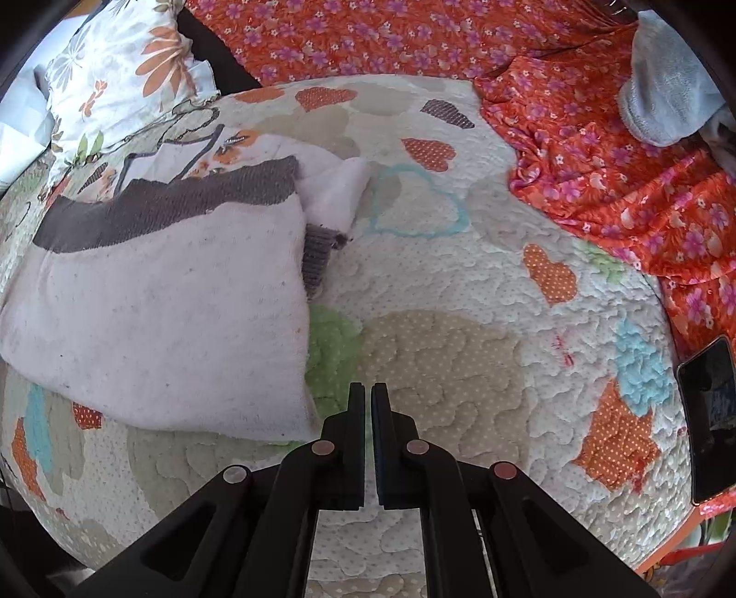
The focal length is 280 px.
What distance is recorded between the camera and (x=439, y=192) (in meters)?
0.23

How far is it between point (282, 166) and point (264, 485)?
0.763ft

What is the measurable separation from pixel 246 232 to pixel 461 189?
0.641 ft

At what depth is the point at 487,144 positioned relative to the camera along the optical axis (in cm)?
27.6

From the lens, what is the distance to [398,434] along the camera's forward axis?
0.281ft

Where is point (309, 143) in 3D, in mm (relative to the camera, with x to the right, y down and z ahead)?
(-57, -182, 254)

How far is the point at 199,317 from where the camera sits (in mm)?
128

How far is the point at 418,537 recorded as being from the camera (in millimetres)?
115

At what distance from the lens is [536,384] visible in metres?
0.15

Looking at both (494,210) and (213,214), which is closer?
(213,214)

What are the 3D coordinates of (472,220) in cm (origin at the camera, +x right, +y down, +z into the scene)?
(9.3, -8.2, 22.0)

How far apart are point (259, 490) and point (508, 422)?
5.64 inches

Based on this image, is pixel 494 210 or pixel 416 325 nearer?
pixel 416 325

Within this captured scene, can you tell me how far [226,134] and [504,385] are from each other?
1.204ft

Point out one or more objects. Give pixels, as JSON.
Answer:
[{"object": "dark phone", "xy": [709, 414]}, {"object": "light blue-grey garment", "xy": [666, 92]}]

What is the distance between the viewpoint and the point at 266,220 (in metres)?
0.16

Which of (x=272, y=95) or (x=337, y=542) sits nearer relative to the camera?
(x=337, y=542)

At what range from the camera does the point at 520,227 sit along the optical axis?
0.22 m
